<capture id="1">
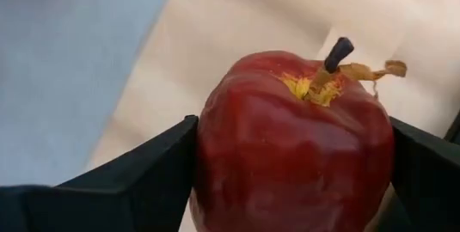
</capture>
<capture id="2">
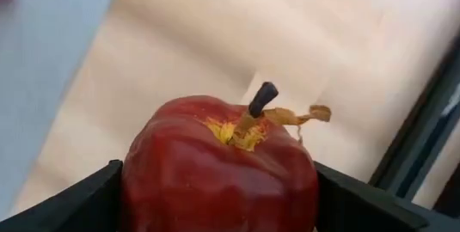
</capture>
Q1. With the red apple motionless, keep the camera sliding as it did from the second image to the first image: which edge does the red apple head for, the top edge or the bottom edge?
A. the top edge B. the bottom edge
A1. A. the top edge

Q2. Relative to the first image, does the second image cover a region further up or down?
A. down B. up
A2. B. up

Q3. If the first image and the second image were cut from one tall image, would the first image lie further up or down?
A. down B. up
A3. A. down

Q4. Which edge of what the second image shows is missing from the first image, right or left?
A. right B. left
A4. A. right

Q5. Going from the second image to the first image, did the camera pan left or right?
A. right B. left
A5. B. left

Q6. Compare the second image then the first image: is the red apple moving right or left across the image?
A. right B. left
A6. A. right

